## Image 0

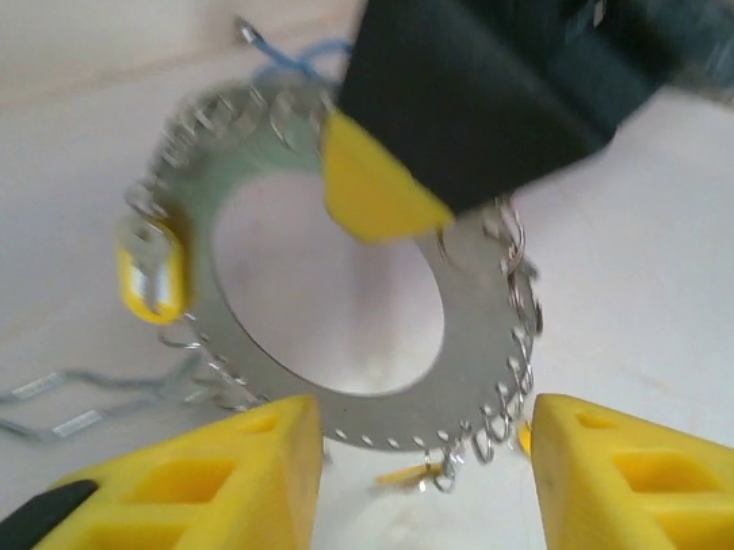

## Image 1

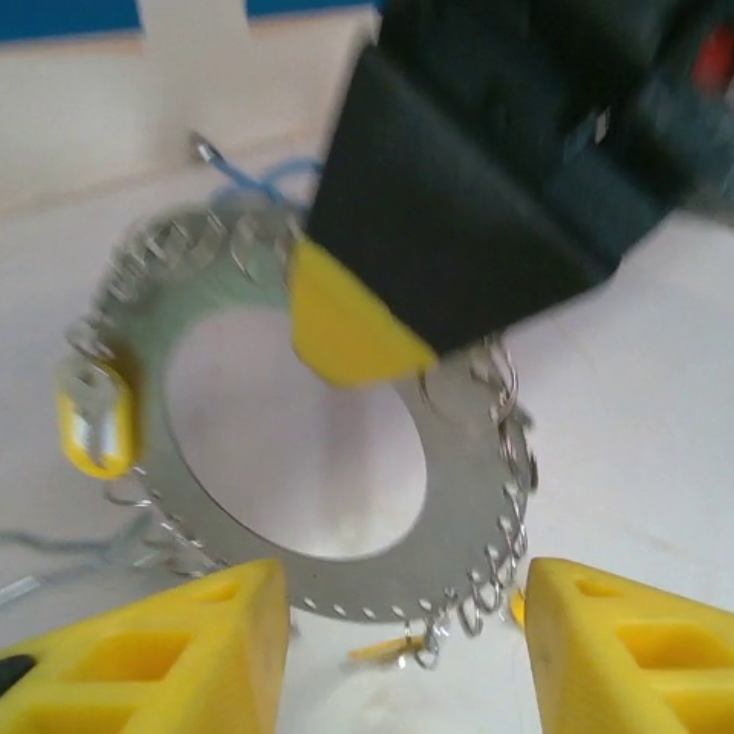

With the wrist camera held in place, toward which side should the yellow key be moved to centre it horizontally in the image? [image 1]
Right.
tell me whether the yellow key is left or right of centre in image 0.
Left.
